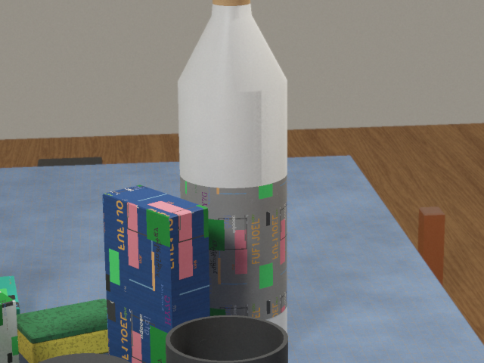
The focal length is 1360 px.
Input: Give me the depth of the sponge seen at (63, 330). Tell me briefly.
Output: Around 1125 millimetres.
Input: How far off is the sponge seen at (63, 330) from the bottle seen at (237, 162)? Tell me briefly.
Output: I'd say 209 millimetres.
Input: Distance from the surface at (103, 328) to the surface at (292, 350)? Tell me briefly.
Output: 160 millimetres
Input: Find the real distance, not the image one, between the surface at (131, 175) and the surface at (191, 324). Tell me briefly.
Output: It comes to 754 millimetres.
Input: quick q: the surface at (292, 350) under 800 millimetres from the cam?
Output: nope
Input: The surface at (276, 131) and the surface at (131, 175): how much farther off is the second one? Tell me briefly.
Output: It's 608 millimetres deeper.
